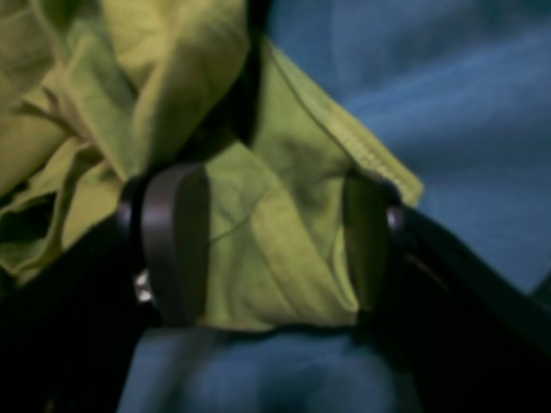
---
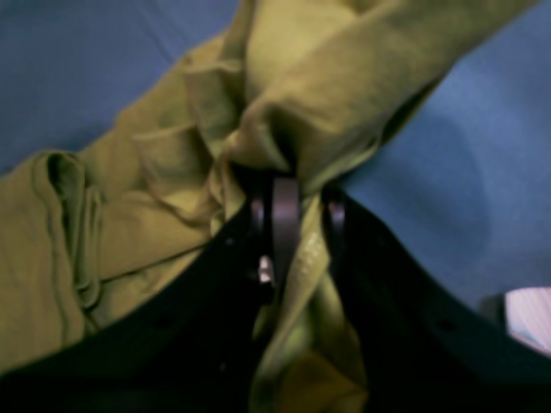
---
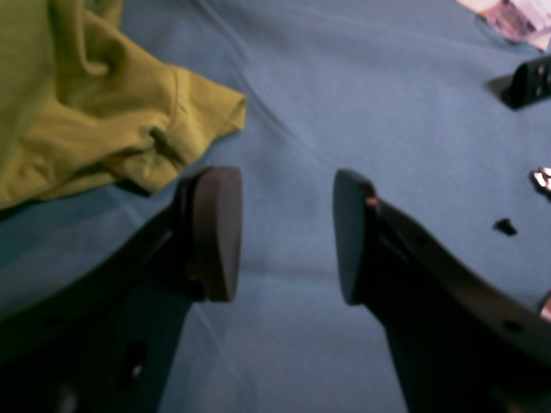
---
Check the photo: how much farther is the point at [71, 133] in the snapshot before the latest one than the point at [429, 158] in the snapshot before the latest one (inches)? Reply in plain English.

About 3.6 inches.

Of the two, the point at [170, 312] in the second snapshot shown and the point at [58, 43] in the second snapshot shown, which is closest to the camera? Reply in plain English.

The point at [170, 312] in the second snapshot shown is in front.

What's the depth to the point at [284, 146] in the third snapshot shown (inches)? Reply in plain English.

Maybe 9.1 inches.

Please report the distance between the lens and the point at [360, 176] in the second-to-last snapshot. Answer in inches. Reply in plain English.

The depth is 6.0 inches.

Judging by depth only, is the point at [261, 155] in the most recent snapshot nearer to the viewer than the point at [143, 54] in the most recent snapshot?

No.

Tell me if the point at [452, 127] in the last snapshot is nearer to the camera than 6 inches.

No.

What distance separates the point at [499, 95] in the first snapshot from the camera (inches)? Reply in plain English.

Roughly 4.0 inches.

